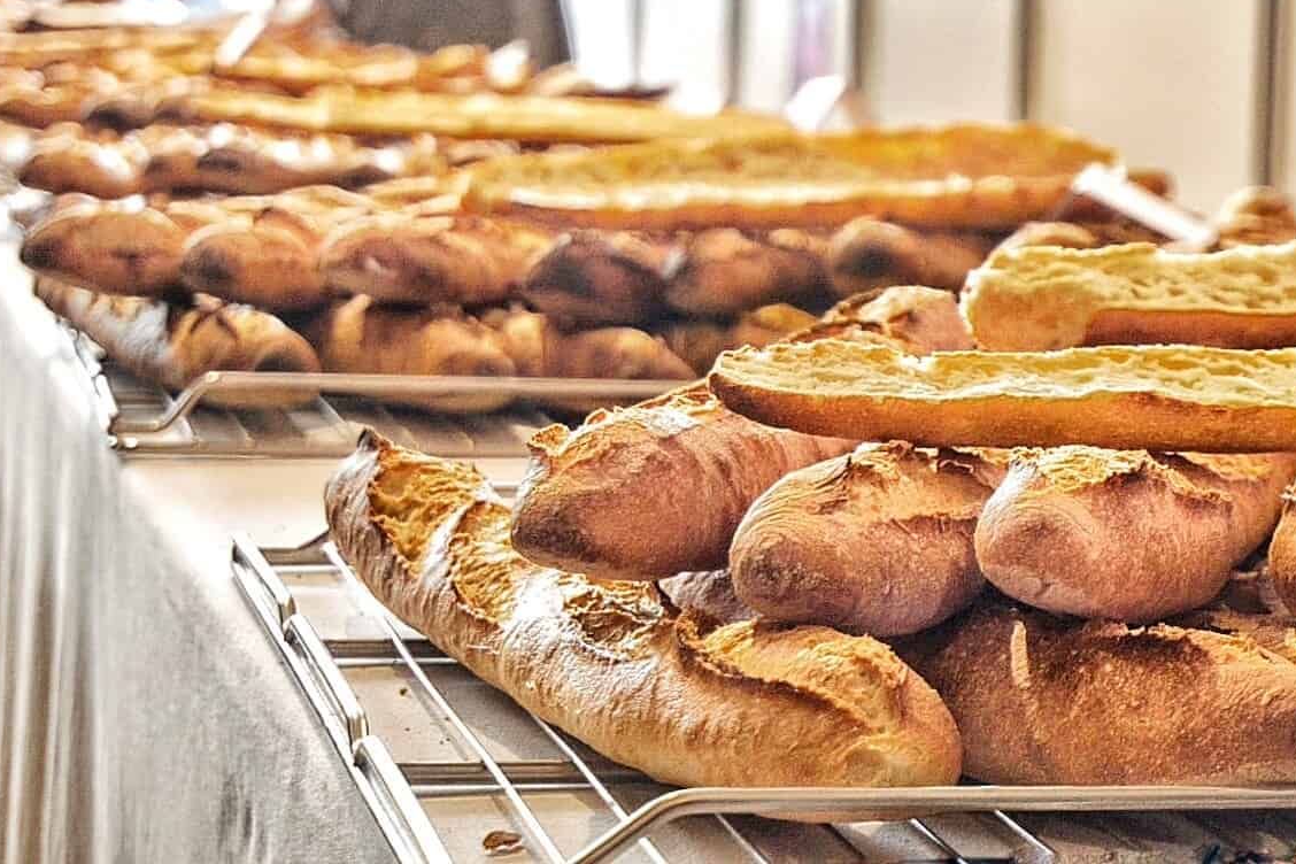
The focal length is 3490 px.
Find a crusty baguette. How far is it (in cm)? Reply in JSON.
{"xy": [800, 180], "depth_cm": 254.8}
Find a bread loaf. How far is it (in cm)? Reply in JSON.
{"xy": [632, 650], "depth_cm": 149.7}
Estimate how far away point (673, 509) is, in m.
1.526
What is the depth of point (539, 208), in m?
2.383
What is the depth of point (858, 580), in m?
1.464
